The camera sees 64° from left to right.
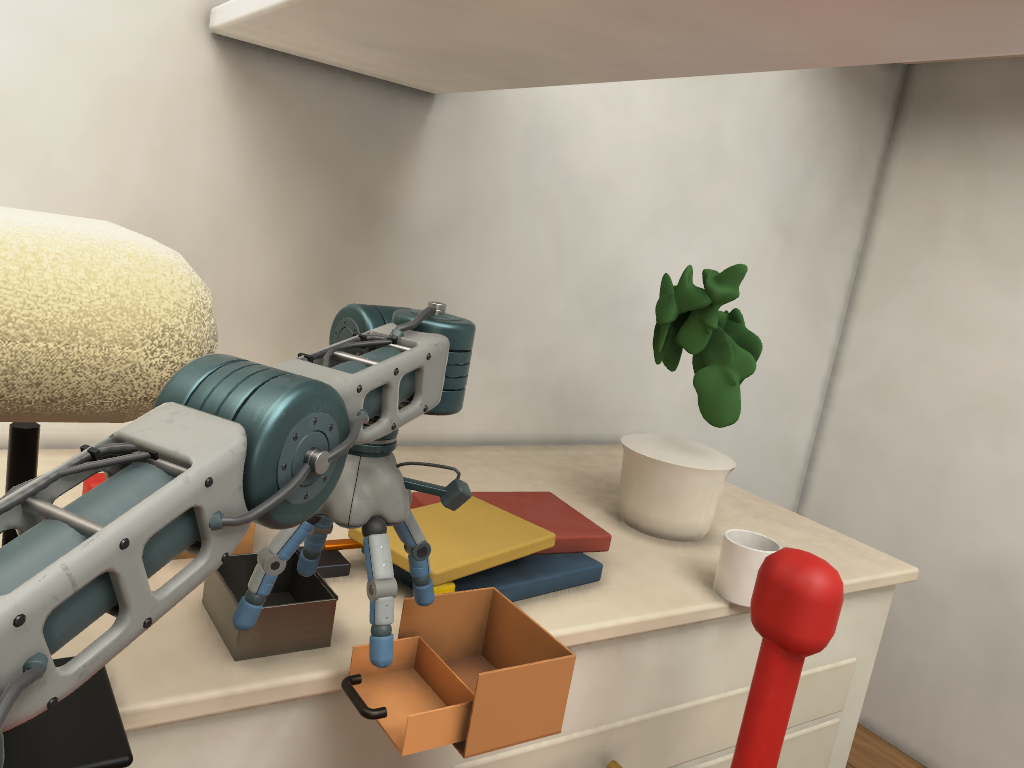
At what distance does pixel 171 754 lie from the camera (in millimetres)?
844

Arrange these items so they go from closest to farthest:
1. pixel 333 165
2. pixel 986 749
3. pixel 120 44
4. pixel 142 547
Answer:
pixel 142 547
pixel 120 44
pixel 333 165
pixel 986 749

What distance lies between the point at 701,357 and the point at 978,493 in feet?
4.087

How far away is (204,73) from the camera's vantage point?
1.416 metres

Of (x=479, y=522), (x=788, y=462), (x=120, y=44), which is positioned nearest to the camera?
(x=479, y=522)

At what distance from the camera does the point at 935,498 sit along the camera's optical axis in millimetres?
2363

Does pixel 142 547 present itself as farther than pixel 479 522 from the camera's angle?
No

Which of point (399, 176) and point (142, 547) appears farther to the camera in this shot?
point (399, 176)

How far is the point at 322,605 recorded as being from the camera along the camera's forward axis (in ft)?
3.068

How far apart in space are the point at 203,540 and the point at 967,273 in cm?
238.6

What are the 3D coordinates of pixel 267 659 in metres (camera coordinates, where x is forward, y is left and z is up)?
(0.906, 0.269, -0.303)

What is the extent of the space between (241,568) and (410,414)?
49.8 centimetres

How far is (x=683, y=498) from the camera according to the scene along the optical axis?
4.868 ft

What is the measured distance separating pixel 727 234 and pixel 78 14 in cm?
158.0

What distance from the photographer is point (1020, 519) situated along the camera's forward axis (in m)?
2.178

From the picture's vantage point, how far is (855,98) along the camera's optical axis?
2382 millimetres

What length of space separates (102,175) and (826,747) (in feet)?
5.534

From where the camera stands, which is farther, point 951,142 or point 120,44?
point 951,142

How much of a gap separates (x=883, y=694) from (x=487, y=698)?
83.33 inches

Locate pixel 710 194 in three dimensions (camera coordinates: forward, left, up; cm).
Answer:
(215.5, -51.9, 49.5)

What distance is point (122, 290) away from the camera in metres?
0.583

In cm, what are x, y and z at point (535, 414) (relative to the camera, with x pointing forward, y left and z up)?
(201.2, -5.7, -7.4)

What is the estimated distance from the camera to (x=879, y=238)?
99.67 inches
